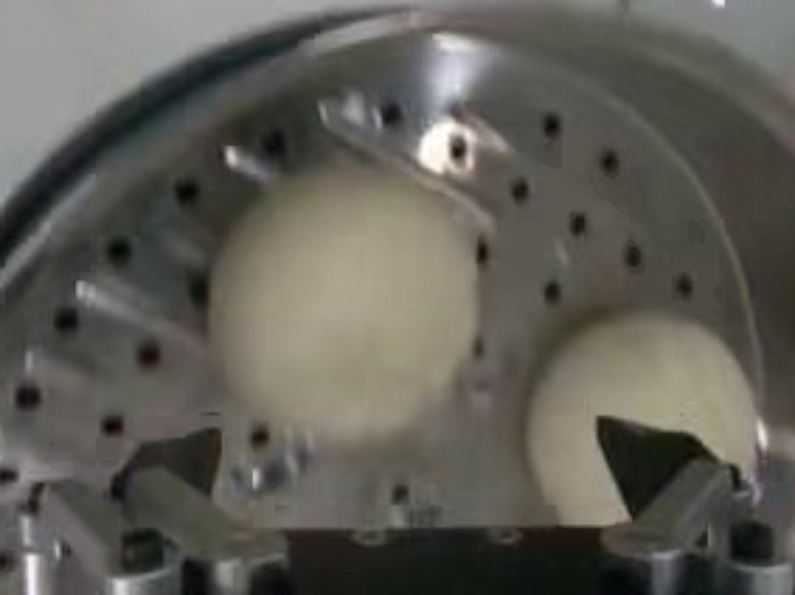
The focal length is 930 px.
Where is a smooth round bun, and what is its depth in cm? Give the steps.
Location: (344, 287)
Edge pixels: (344, 166), (344, 442)
Apparent size = 442 - 166 = 276 px
Real size ≈ 7.5 cm
Distance from the camera = focal length × real size / apparent size = 930 × 7.5 / 276 = 25.3 cm
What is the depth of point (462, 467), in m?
0.296
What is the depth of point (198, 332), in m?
0.261
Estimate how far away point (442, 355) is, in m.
0.250
